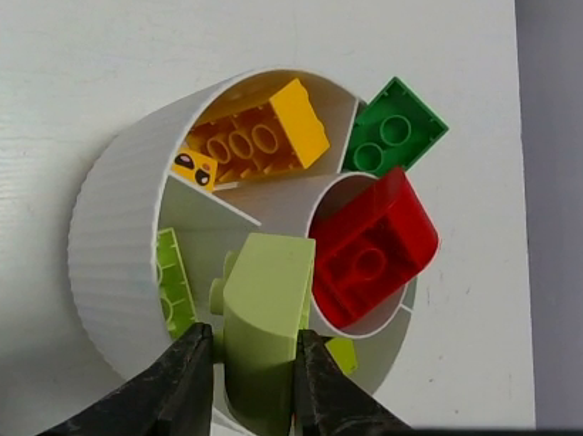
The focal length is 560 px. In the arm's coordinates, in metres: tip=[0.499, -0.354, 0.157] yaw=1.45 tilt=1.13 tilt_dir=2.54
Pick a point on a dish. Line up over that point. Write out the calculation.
Dish: pixel (115, 259)
Spot straight below the gripper: (131, 331)
Gap right in the image ≈ -0.006 m
Gap up in the image ≈ 0.024 m
Image right, in the arm's axes = (cos(yaw), sin(yaw)) = (cos(1.45), sin(1.45)) = (0.121, 0.993)
Image up, in the arm's axes = (-sin(yaw), cos(yaw)) = (-0.993, 0.121)
Move = gap right * image right + gap up * image up = -0.006 * (0.121, 0.993) + 0.024 * (-0.993, 0.121) = (-0.025, -0.003) m
New position = tip + move = (0.499, -0.354) + (-0.025, -0.003) = (0.474, -0.357) m
Distance to move = sqrt((-0.025)^2 + (-0.003)^2) = 0.025 m
Lined up before the move (within 0.02 m)? 0.025 >= 0.02, so no
